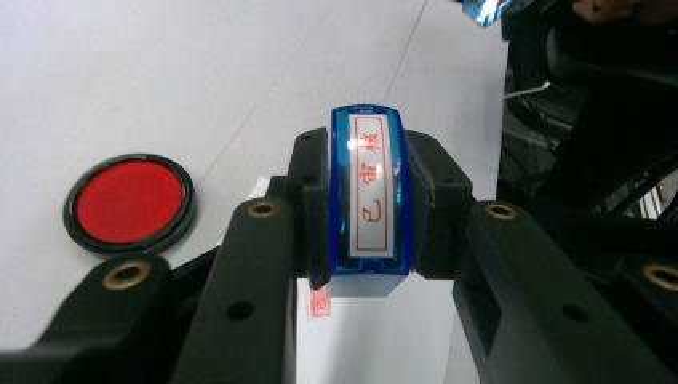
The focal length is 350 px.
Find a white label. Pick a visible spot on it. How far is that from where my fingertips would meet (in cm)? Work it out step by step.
Where the fingertips would meet: at (354, 177), depth ≈ 10.8 cm
White label: at (370, 236), depth ≈ 9.5 cm
Ahead = object depth − fingertip depth = 9.5 − 10.8 = -1.3 cm
Right of the fingertips ≈ 0.4 cm
Down from the fingertips ≈ 1.7 cm
Total distance = √(ahead² + right² + down²) = √((-1.3)² + 0.4² + 1.7²) = 2.2 cm
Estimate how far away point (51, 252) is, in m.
0.191
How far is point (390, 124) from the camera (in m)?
0.103
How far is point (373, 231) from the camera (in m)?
0.095
